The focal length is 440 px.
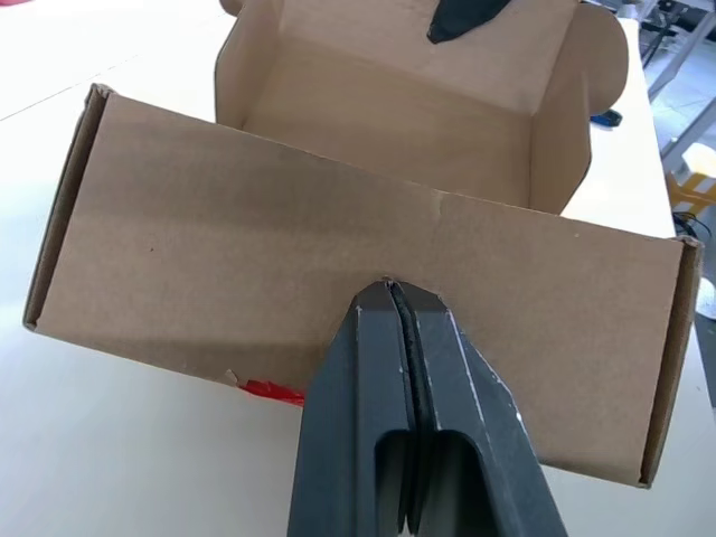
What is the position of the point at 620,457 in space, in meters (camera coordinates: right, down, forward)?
(0.060, 0.043, 0.097)

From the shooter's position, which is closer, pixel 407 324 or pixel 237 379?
pixel 407 324

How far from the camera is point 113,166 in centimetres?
10.3

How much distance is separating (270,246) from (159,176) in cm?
3.1

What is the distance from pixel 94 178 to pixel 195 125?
0.03 meters

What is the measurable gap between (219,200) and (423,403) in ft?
0.23

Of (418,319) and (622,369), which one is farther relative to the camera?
(622,369)

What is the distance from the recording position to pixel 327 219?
105mm

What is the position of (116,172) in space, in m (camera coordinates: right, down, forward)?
(-0.056, -0.022, 0.103)

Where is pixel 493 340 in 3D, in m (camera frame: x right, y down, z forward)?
(0.032, 0.017, 0.101)

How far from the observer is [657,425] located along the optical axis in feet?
0.32

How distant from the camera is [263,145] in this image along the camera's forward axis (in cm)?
10.6

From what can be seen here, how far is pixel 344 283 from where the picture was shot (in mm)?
104

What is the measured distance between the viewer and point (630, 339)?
0.324 feet

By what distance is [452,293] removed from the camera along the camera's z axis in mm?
103

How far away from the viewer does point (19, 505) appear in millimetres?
122

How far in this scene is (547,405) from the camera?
0.325ft

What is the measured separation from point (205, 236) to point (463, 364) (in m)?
0.07

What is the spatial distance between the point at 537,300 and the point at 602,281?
0.052ft

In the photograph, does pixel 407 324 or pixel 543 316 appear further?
pixel 543 316

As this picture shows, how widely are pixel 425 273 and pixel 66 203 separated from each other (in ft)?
0.28
